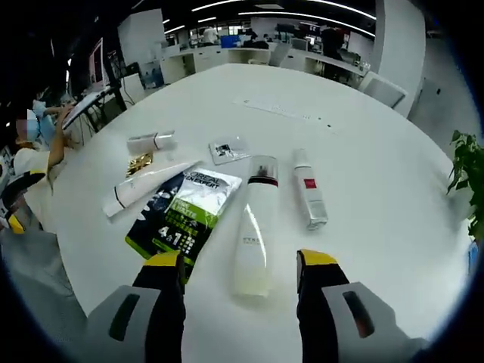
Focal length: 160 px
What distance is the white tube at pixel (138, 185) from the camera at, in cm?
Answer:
~21.0cm
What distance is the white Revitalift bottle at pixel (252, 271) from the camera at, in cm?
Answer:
~12.4cm
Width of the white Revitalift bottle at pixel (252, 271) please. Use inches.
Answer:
~1.4in
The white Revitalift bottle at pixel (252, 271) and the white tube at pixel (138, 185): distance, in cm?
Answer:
~20.1cm
